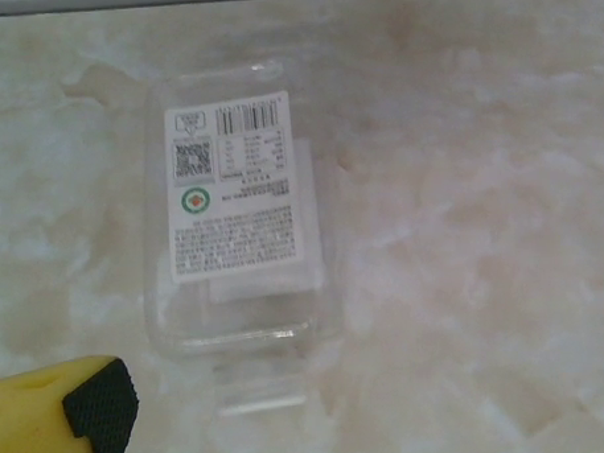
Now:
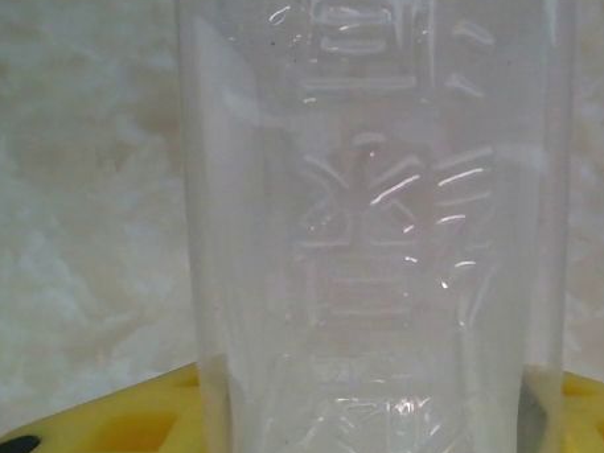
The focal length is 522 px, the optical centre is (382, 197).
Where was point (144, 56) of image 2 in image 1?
[14, 245]
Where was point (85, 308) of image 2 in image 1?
out of view
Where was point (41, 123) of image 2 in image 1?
out of view
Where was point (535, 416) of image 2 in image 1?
on the gripper
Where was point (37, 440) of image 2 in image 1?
on the gripper
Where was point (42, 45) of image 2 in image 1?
out of view
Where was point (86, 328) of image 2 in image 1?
out of view
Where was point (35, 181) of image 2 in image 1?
out of view
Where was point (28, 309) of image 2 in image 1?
out of view
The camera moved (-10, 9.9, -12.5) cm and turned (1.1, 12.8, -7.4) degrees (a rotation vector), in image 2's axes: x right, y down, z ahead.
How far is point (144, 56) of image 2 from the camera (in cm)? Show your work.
Match in image 1: (14, 245)
Lens distortion: small
Corrected for the turn = (14, 245) rotated by (-1.1, -12.8, 7.4) degrees = (-203, 200)
Disparity in x = -203 - 144 = -347 px
Pixels from centre = -203 - 382 = -585 px
Depth = (focal length × move right - pixels from centre × move ahead) / disparity = (522 × (-10) - (-585) × (-12.5)) / (-347) = (-5220 - 7312.5) / (-347) = -12532.5 / (-347) = 36.1 cm
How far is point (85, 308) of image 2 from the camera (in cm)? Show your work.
Match in image 1: out of view, so can't triangulate
Depth by eye ≈ 29.7 cm
